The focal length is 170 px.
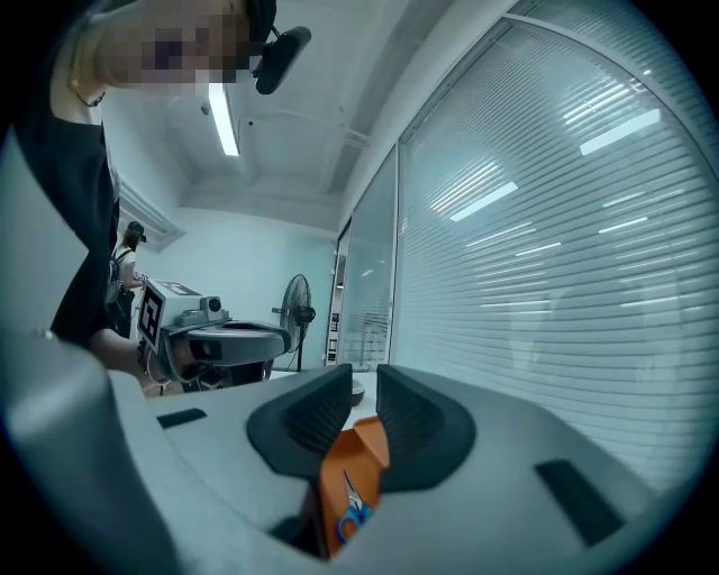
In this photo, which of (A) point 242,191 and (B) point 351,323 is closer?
(B) point 351,323

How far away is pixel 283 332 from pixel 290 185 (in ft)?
10.47

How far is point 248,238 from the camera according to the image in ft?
7.32

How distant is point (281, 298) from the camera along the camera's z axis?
7.517 ft

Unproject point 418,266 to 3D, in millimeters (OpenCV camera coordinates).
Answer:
(231, -68, 704)

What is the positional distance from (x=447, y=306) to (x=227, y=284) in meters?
2.74

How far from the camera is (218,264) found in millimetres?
2039

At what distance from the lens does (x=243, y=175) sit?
2121mm

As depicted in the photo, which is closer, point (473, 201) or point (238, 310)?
point (473, 201)

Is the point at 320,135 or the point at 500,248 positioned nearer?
the point at 500,248

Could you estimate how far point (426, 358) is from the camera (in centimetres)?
58.0

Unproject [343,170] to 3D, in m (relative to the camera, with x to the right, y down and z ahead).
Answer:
(-0.344, -1.804, 2.406)

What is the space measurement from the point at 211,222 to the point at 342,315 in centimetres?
255.8

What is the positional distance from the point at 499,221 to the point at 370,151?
178.7 centimetres

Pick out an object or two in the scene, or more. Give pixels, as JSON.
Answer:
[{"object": "scissors", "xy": [354, 512]}, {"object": "container", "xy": [349, 459]}]

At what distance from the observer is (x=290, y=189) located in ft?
8.36

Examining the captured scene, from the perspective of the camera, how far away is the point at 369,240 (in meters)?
1.28

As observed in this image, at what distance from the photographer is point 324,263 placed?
2.56 metres
